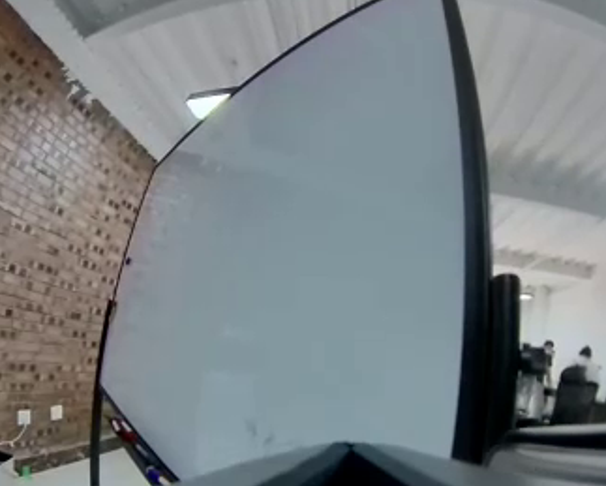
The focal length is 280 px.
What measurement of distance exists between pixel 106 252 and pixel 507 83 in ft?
8.522

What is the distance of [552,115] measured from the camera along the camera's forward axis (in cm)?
138.7

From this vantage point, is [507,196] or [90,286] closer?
[90,286]

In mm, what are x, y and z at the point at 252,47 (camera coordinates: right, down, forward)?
(-303, -1137, 1551)

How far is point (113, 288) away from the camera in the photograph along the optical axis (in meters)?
1.695

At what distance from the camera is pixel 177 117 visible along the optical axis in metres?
2.137

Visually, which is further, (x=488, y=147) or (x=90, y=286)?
(x=488, y=147)

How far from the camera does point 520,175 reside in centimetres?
196.0

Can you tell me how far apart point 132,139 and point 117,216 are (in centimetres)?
52.9

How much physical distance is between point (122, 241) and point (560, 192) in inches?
134.34

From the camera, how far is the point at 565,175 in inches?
69.31

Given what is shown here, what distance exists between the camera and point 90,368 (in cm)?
145.5

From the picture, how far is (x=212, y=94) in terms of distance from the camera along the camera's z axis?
150.9 centimetres

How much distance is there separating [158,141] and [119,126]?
0.388 meters

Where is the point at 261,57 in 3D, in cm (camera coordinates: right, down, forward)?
(-25.4, -110.5, 160.3)

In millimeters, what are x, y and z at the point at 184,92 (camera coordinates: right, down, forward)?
(-828, -1074, 1909)

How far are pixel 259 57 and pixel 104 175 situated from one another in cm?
115.7

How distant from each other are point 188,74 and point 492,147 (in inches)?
83.65

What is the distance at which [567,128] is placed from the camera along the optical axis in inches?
55.56

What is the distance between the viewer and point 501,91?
1.406 metres
